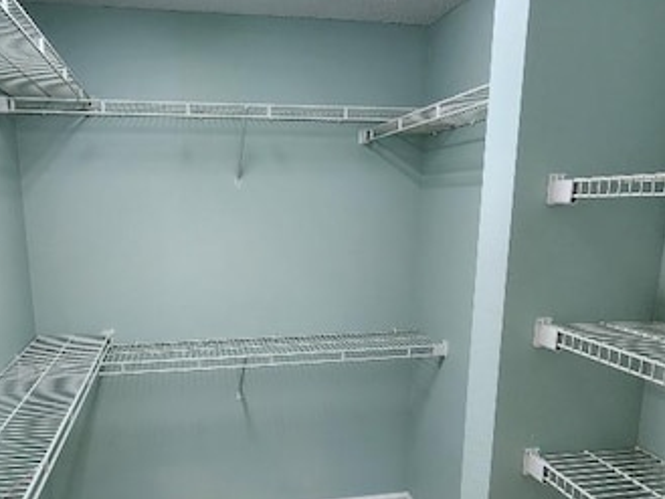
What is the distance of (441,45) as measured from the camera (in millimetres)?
2253

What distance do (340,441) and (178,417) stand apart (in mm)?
746

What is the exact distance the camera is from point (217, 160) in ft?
7.01

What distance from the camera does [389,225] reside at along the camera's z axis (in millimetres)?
2384

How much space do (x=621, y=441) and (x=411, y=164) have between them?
4.55 feet

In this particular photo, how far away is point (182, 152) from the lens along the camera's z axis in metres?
2.09

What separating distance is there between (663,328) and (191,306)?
5.17 feet

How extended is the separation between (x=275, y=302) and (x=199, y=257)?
37cm

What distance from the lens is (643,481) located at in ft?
3.88

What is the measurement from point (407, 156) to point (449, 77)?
1.11 feet

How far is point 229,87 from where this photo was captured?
2128 millimetres

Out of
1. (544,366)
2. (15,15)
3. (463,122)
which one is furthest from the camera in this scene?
(463,122)

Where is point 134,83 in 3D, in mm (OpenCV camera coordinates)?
(-746, -600, 2024)

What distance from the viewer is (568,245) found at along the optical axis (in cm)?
122

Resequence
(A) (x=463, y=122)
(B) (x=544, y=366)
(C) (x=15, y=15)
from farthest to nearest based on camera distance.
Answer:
(A) (x=463, y=122), (B) (x=544, y=366), (C) (x=15, y=15)

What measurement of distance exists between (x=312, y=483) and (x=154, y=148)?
1.61 meters

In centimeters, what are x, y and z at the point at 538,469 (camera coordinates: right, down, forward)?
(44, 49, 118)

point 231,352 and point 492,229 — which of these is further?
point 231,352

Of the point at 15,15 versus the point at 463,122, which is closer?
the point at 15,15

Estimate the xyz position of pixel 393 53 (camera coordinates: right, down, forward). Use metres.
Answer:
(0.22, -0.76, 2.32)

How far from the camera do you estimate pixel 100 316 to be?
204 centimetres

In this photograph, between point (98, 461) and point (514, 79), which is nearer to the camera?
point (514, 79)

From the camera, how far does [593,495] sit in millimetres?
1064
